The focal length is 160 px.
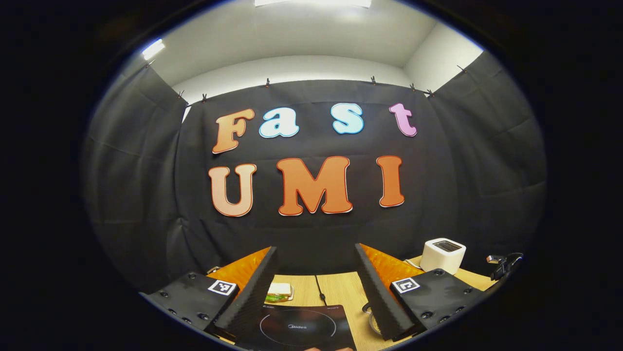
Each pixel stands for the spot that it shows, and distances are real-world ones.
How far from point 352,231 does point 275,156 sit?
58.8cm

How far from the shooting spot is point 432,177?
0.728m

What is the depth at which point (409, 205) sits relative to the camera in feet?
2.316

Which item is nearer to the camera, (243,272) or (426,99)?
(243,272)

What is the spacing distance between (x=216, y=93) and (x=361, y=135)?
2065 mm

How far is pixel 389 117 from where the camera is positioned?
881mm

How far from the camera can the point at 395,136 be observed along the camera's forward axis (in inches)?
32.37

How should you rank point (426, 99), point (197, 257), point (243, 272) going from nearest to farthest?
point (243, 272) → point (197, 257) → point (426, 99)

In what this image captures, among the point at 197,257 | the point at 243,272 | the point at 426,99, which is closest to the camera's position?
the point at 243,272

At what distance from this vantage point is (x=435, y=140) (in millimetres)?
795

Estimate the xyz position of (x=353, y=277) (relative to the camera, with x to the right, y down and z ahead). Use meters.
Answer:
(0.207, 0.549, 0.584)

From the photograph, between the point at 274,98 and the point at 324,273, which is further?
the point at 274,98

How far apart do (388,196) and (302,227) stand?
0.472 m

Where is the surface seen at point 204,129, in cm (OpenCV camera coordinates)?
(-79.6, -40.7, 92.0)

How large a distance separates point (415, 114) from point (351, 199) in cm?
91.8

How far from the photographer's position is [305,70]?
1602 millimetres

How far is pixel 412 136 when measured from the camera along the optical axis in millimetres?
821

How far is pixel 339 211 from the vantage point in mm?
724

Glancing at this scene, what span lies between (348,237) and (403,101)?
1219 millimetres

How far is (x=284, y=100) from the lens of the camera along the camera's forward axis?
99.3 cm

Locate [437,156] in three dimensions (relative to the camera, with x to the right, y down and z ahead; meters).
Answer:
(0.825, -0.156, 0.759)

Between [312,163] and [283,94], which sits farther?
[283,94]

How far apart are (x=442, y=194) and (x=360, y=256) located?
0.960 m
